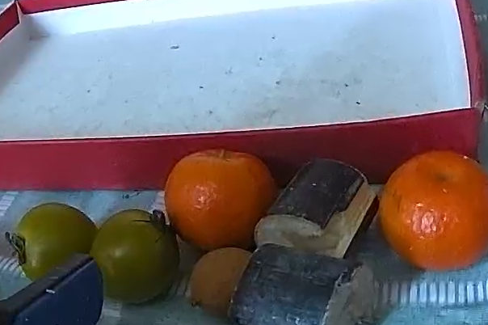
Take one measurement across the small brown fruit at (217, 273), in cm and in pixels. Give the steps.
Actual size ~ 2.3 cm
Edges: (203, 309), (227, 248)
Size in pixels = sqrt((227 - 203)**2 + (309 - 248)**2) = 66 px
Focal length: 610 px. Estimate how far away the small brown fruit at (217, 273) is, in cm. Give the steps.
Distance = focal length * actual size / size in pixels = 610 * 2.3 / 66 = 21.3 cm
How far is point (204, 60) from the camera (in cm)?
35.8
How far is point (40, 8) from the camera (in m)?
0.42
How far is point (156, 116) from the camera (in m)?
0.32
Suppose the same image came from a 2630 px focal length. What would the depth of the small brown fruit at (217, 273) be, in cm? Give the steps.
Distance = focal length * actual size / size in pixels = 2630 * 2.3 / 66 = 91.7 cm
